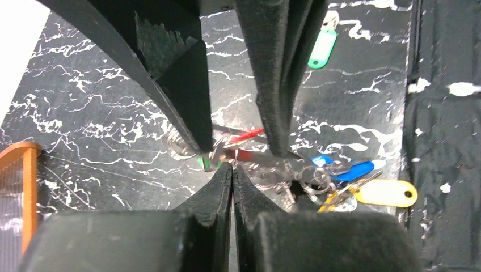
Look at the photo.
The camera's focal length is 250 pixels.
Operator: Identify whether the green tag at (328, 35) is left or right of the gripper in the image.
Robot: right
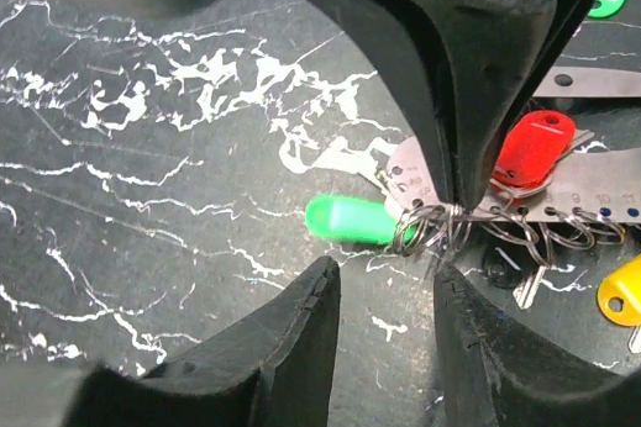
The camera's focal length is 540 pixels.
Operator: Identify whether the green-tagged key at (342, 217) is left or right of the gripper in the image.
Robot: left
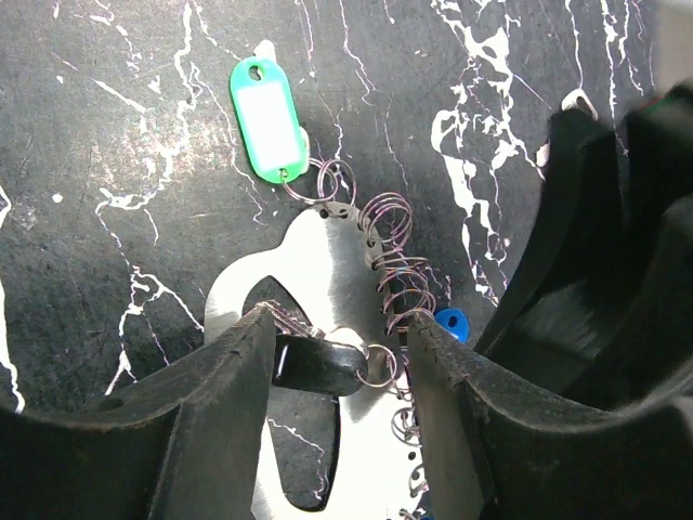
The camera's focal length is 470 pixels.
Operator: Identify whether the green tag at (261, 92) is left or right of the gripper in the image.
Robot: left
